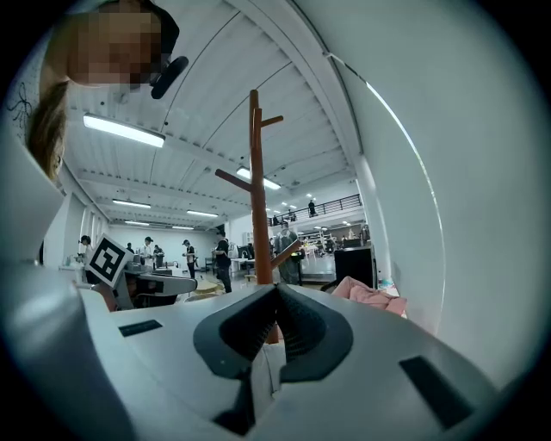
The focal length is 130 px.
Please report the distance between the lens and the rack near (257, 208).
0.27 m.
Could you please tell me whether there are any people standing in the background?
Yes, there are several.
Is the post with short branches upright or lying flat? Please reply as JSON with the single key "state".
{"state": "upright"}
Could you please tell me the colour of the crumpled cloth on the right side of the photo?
The crumpled cloth is pink.
